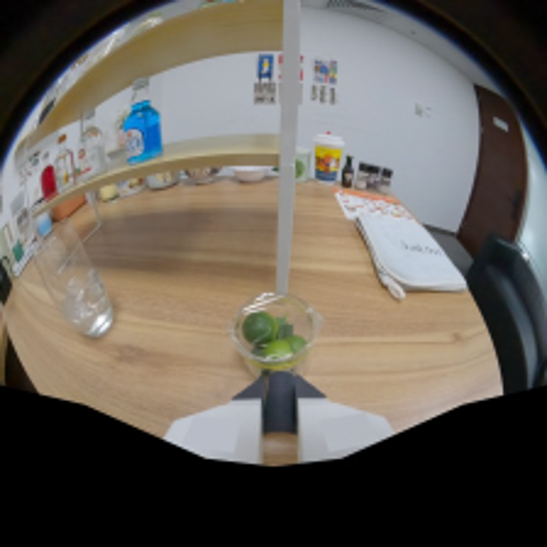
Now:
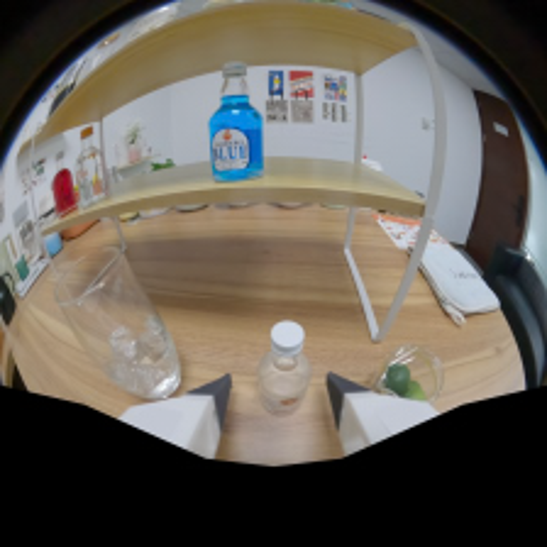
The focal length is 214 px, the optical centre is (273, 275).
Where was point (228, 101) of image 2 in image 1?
[136, 107]
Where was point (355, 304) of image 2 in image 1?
[271, 266]
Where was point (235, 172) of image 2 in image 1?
[138, 156]
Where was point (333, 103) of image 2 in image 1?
[322, 86]
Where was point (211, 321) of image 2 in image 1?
[144, 277]
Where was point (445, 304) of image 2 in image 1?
[382, 274]
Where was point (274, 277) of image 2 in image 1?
[206, 242]
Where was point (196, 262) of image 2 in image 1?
[149, 232]
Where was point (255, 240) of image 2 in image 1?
[204, 212]
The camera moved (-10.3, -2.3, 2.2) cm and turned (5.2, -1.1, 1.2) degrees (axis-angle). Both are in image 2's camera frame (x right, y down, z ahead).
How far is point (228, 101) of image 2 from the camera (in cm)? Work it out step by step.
Match in image 1: (136, 107)
Lens distortion: too large to triangulate
Estimated depth ~ 10.9 cm
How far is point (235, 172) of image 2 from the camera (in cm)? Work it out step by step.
Match in image 1: (138, 156)
Lens distortion: too large to triangulate
Estimated depth ~ 13.4 cm
